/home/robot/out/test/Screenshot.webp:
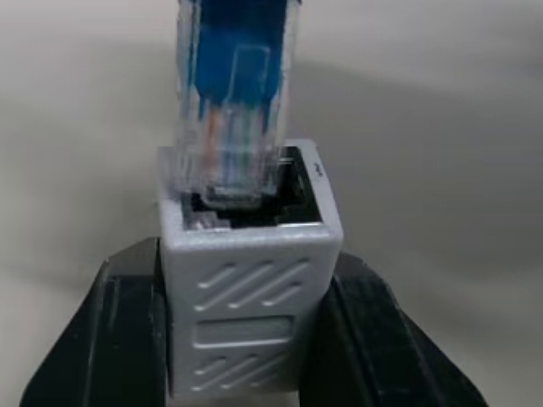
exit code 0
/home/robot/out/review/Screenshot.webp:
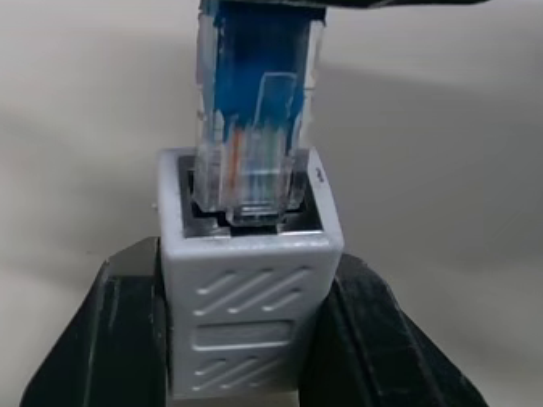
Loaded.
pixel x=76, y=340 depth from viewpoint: 0.068 m
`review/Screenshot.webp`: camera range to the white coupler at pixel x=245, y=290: 0.076 m
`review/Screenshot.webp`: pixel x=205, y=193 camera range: 0.074 m
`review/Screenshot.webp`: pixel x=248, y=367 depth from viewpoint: 0.086 m
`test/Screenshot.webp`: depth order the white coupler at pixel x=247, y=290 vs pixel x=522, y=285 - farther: pixel x=522, y=285
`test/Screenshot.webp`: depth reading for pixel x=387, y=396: 0.065 m
